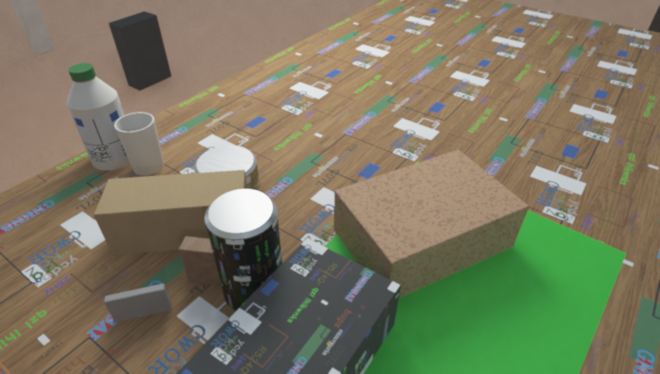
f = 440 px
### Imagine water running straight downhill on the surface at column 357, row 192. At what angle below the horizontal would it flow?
0°

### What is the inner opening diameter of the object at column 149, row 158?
5 cm

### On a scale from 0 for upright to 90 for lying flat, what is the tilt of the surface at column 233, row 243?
0°

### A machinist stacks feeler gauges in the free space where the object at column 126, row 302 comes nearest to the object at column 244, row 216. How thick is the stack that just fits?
5 cm

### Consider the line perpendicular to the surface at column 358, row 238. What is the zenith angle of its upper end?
90°

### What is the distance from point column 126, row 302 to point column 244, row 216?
16 cm

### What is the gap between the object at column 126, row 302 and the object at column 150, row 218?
8 cm

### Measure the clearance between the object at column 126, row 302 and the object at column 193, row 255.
3 cm

